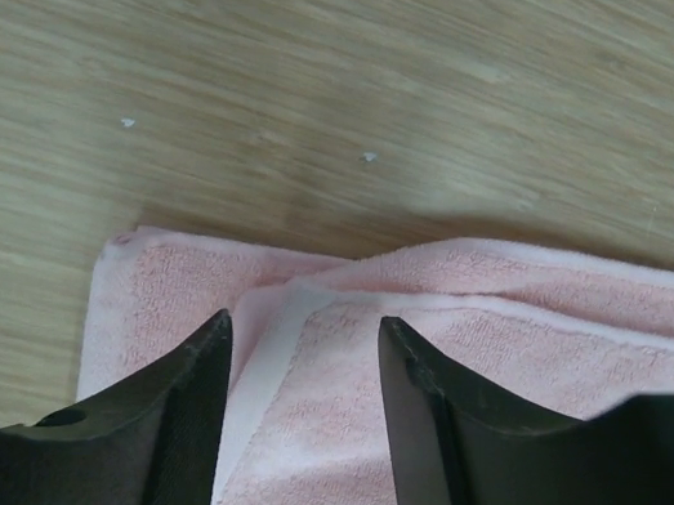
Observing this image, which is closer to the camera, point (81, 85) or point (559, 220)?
point (81, 85)

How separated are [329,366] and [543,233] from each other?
0.10 m

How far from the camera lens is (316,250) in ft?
0.62

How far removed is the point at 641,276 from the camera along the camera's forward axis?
203mm

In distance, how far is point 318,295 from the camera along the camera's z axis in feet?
0.54

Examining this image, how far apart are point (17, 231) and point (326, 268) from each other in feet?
0.36

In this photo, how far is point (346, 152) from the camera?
0.579ft

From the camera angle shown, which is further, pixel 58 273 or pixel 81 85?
pixel 58 273

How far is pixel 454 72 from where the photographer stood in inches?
6.78

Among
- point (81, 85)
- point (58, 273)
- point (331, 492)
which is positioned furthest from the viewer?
point (331, 492)

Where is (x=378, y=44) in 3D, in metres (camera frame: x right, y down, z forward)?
(0.013, -0.068, 0.166)

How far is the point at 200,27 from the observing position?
157mm

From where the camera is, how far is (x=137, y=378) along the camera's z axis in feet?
0.30

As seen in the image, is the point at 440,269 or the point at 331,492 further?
the point at 331,492

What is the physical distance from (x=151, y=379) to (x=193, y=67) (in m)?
0.11

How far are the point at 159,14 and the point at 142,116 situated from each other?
0.03m

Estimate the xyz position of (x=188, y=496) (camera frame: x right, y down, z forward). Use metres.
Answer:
(-0.027, 0.045, 0.091)

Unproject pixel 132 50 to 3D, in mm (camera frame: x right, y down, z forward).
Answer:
(-64, -63, 157)

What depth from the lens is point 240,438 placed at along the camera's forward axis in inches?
7.25

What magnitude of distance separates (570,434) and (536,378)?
17.3 centimetres

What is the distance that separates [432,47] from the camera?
0.17 m

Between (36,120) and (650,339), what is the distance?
0.787 ft

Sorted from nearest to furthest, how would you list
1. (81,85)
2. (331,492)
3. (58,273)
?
1. (81,85)
2. (58,273)
3. (331,492)
